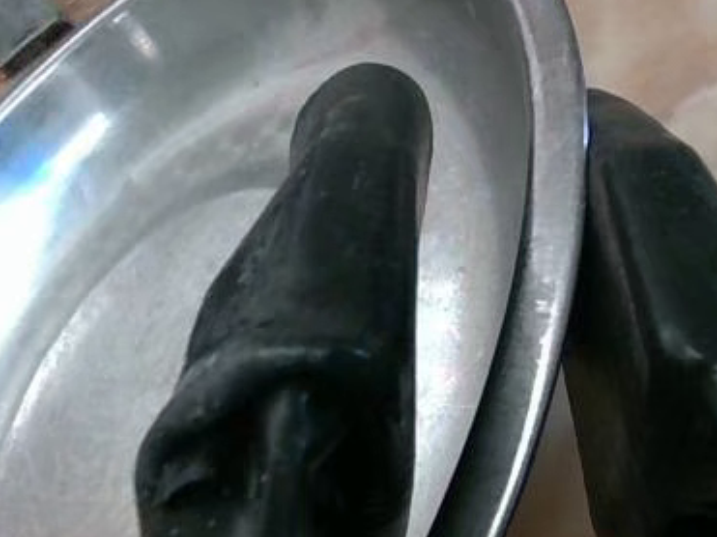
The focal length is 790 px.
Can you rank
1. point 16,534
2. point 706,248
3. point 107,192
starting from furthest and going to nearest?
point 107,192, point 16,534, point 706,248

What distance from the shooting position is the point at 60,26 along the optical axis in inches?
21.69

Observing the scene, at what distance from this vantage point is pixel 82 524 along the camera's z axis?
16.2 centimetres

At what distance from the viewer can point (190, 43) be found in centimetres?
19.6

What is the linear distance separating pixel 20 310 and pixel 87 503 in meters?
0.064

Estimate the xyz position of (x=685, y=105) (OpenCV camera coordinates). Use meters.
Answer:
(0.084, -0.042, 0.191)

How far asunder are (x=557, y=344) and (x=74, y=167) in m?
0.176

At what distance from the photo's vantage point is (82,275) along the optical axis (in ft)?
0.675

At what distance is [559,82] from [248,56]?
0.123m

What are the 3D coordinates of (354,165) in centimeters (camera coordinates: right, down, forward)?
(0.0, -0.9, 7.1)

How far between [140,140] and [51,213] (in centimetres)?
3.0

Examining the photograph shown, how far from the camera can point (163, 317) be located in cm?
18.0

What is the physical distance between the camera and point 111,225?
0.679 ft

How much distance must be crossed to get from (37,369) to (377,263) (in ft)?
0.520

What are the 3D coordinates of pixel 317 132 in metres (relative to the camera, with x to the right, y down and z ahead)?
(-0.004, -0.014, 0.079)

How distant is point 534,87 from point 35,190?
0.543 ft

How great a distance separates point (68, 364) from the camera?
7.61 inches

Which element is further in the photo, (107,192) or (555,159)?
(107,192)

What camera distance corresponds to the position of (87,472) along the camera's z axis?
0.169 meters

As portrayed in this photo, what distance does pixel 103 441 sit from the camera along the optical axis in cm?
17.1

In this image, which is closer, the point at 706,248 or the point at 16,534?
the point at 706,248

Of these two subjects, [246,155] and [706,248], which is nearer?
[706,248]

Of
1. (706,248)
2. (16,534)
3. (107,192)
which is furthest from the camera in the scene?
(107,192)
